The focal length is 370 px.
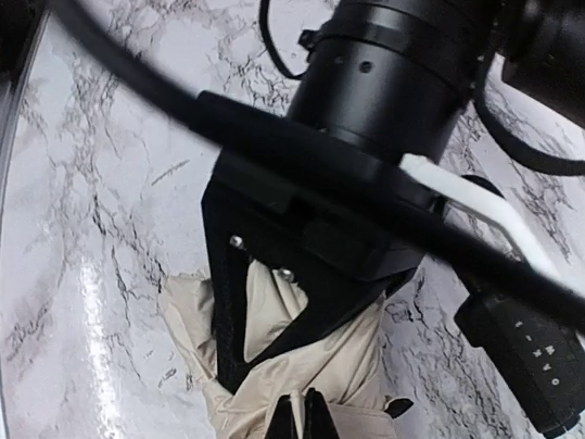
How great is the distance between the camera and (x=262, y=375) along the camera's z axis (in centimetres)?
11.2

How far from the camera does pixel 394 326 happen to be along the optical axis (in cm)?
19.5

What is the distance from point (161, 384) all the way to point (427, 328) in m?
0.15

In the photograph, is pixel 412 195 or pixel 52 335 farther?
pixel 52 335

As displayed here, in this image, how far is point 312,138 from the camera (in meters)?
0.09

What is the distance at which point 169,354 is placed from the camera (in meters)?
0.18

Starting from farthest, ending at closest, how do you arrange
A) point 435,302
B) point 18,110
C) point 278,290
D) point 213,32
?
1. point 213,32
2. point 18,110
3. point 435,302
4. point 278,290

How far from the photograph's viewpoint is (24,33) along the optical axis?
0.30 meters

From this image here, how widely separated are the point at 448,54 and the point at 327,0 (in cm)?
34.1

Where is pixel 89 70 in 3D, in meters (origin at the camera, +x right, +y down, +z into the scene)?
(-0.185, -0.136, 0.288)

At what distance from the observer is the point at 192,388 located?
170mm

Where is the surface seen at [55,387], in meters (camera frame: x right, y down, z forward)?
(-0.128, 0.090, 0.160)

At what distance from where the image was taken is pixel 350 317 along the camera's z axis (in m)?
0.10

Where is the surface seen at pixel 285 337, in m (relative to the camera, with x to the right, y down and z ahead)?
(-0.002, 0.036, 0.111)

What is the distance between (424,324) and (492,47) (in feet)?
0.49

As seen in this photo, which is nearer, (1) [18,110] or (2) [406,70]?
(2) [406,70]

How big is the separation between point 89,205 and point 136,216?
0.118 ft

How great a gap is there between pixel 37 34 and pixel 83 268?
31.9 centimetres

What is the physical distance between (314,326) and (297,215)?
0.03 metres

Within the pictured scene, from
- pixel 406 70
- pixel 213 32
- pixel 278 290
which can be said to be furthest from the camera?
pixel 213 32

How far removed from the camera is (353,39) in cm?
9.8

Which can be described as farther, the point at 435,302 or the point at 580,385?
the point at 435,302

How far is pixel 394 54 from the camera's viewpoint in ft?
0.31
